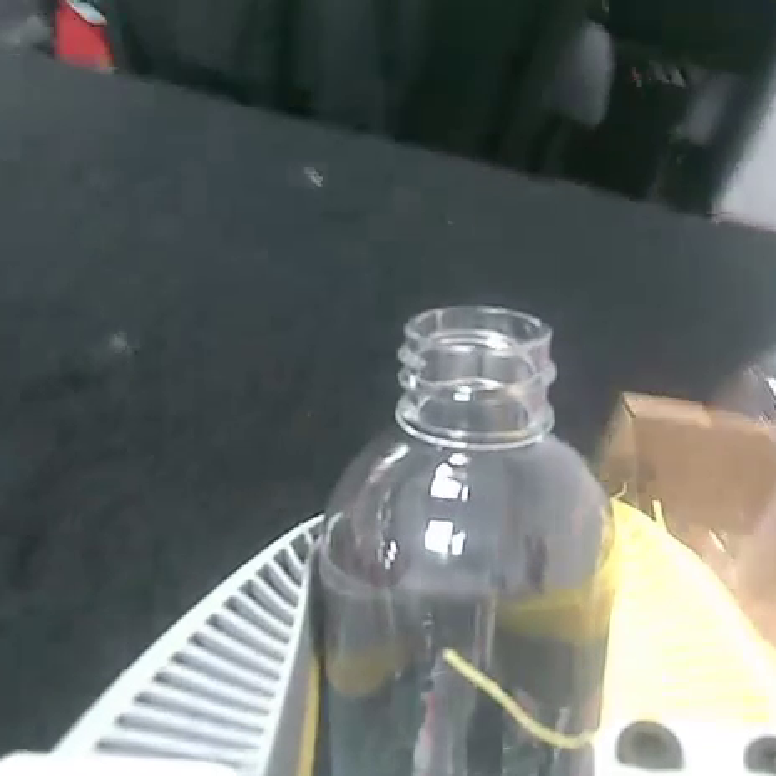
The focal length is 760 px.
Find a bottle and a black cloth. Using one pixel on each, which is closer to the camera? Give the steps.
Bottle: at (469, 544), depth ≈ 9.6 cm
Black cloth: at (183, 276), depth ≈ 34.3 cm
Comparison: 9.6 < 34.3
Answer: bottle
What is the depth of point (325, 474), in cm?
28.0
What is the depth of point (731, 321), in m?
0.387
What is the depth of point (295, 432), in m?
0.292
